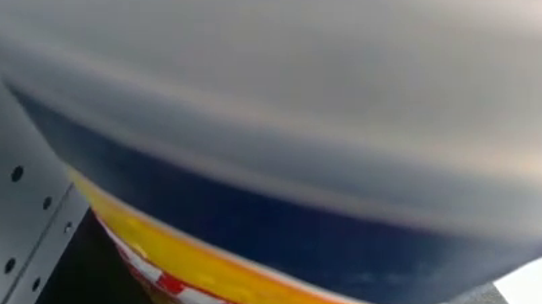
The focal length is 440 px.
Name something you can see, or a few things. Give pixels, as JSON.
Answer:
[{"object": "can", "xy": [254, 203]}]

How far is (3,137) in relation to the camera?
11.9 centimetres

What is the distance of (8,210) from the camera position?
0.13 meters

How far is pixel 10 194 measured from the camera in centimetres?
13.0

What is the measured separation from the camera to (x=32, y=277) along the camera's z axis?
159 millimetres

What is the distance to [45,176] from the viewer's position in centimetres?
14.6

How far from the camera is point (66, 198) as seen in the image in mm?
166

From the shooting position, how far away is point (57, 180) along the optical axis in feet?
0.51
